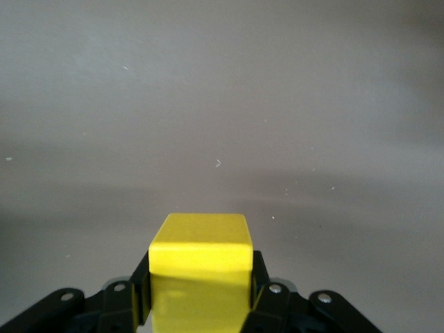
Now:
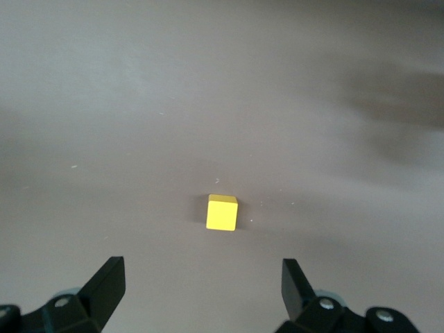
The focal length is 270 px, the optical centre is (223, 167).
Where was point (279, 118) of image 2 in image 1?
[305, 59]
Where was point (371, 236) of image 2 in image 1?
out of view
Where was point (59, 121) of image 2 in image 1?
out of view
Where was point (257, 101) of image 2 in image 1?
[270, 36]
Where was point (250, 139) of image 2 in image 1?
[262, 96]
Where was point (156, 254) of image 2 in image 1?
hidden
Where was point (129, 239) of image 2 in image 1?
[101, 257]
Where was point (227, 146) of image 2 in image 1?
[229, 109]
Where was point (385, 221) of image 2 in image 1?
out of view
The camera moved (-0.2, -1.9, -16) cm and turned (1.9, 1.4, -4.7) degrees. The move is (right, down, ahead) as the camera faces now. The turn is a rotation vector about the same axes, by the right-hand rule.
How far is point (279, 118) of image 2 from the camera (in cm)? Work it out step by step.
Match in image 1: (305, 59)
Lens distortion: small
Corrected for the turn = (305, 59) rotated by (-1.9, -1.4, 4.7) degrees = (305, 77)
Disparity in y = 77 - 118 = -41 px
Pixels from centre = 77 - 167 = -90 px
Depth = (focal length * move down - pixels from centre * move ahead) / disparity = (270 * (-1.9) - (-90) * (-16)) / (-41) = (-513 - 1440) / (-41) = -1953 / (-41) = 47.6 cm
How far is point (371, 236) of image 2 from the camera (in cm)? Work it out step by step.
Match in image 1: out of view, so can't triangulate
Depth by eye ~ 50.9 cm
